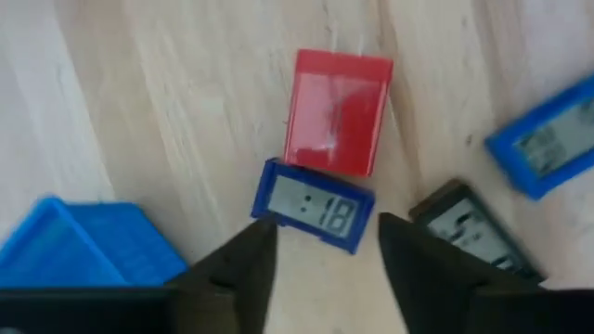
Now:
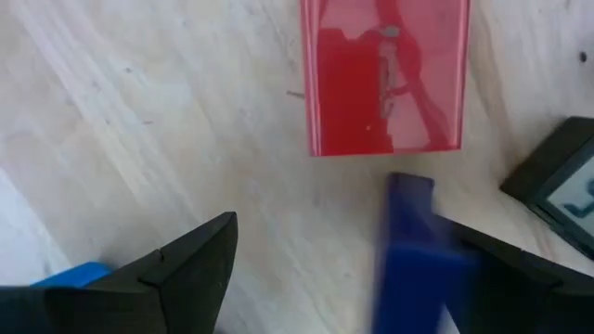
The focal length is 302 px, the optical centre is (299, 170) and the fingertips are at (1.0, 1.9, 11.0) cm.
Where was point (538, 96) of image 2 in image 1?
[440, 159]
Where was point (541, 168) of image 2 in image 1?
[428, 202]
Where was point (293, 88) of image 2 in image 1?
[286, 118]
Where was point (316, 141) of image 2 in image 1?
[287, 153]
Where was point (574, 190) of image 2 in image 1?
[448, 221]
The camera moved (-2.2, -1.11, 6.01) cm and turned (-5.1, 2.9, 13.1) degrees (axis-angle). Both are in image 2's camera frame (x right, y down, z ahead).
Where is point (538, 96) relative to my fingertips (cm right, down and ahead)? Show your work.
In image 1: (440, 159)
Lens distortion: small
Without the rotation = (440, 159) rotated by (5.1, -2.9, -13.1) degrees = (414, 103)
Shift in x = 414 - 538 = -124 px
Pixels from centre = 414 - 299 = 115 px
Depth = (focal length * move right - pixels from centre * move ahead) / shift = (302 * (-2.2) - 115 * 6.01) / (-124) = (-664.4 - 691.15) / (-124) = -1355.55 / (-124) = 10.9 cm
Right of the camera: about 8.8 cm
Down from the camera: about -2.7 cm
Offset = (right, down, depth) - fingertips = (8.8, -2.7, 10.9) - (1.0, 1.9, 11.0) = (7.8, -4.6, -0.1) cm
Is that point where the fingertips would close? no
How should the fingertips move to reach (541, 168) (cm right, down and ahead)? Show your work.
In image 1: (428, 202)
Lens distortion: small
Without the rotation = (428, 202) rotated by (5.1, -2.9, -13.1) degrees = (411, 147)
Shift in x = 411 - 541 = -130 px
Pixels from centre = 411 - 299 = 112 px
Depth = (focal length * move right - pixels from centre * move ahead) / shift = (302 * (-2.2) - 112 * 6.01) / (-130) = (-664.4 - 673.12) / (-130) = -1337.52 / (-130) = 10.3 cm
Right of the camera = (x - centre x) * depth / focal length = (541 - 299) * 10.3 / 302 = 8.3 cm
Down from the camera = (y - centre y) * depth / focal length = (168 - 170) * 10.3 / 302 = -0.1 cm
Offset = (right, down, depth) - fingertips = (8.3, -0.1, 10.3) - (1.0, 1.9, 11.0) = (7.3, -2.0, -0.7) cm
Is that point where the fingertips would close? no
